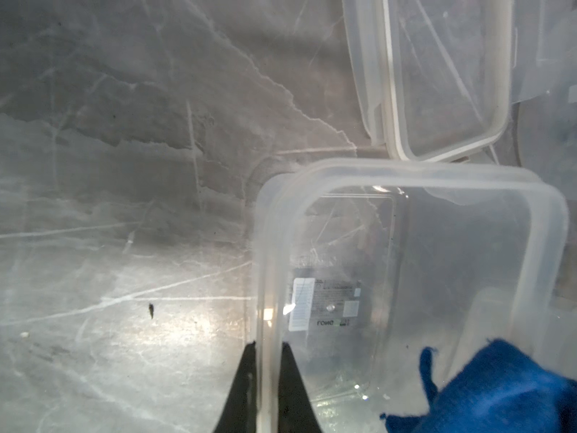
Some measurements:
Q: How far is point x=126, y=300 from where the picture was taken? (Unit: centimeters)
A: 11.8
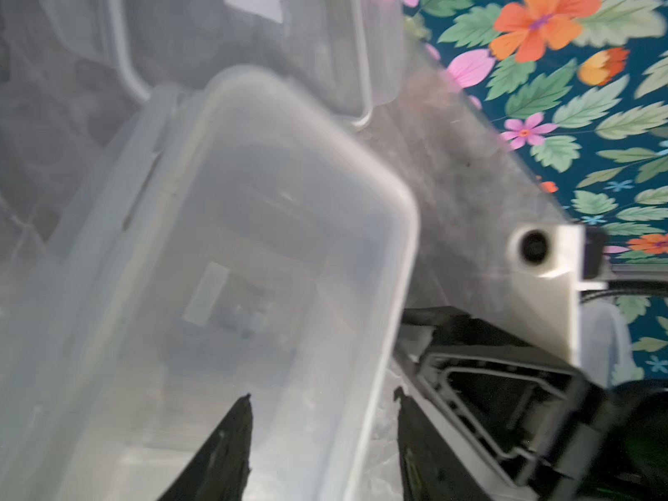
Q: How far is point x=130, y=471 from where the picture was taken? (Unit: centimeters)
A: 14.3
